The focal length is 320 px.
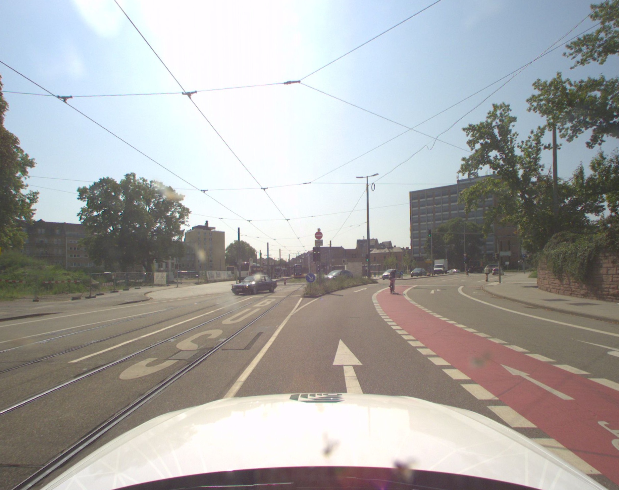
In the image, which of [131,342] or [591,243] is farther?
[591,243]

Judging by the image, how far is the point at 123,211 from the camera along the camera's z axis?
190ft

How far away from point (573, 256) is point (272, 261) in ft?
196

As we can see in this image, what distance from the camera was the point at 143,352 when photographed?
19.4 feet

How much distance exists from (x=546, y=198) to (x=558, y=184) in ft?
4.19

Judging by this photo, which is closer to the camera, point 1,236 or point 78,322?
point 78,322

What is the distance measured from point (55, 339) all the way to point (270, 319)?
533cm

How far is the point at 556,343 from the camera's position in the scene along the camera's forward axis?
6.43m

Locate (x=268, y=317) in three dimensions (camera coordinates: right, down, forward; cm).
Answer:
(-136, 237, 1038)

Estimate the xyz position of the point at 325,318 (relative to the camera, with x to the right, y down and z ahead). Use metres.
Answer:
(0.50, 2.38, 10.31)

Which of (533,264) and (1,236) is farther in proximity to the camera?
(1,236)

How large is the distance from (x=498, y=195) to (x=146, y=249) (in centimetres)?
5911

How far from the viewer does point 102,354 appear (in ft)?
19.2

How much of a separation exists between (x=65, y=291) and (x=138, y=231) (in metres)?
24.6

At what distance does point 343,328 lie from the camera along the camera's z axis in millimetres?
8309

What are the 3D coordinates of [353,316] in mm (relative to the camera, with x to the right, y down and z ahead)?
(1484, 2389, 10645)

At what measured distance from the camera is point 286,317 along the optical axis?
10.4 m

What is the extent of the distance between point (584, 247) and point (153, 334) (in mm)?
18200

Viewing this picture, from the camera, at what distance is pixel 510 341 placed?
261 inches

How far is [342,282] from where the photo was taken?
2651 cm

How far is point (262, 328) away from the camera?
8.47 metres

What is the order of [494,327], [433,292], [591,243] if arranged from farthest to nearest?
1. [433,292]
2. [591,243]
3. [494,327]

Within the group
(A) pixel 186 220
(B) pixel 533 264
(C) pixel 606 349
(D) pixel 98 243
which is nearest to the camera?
(C) pixel 606 349
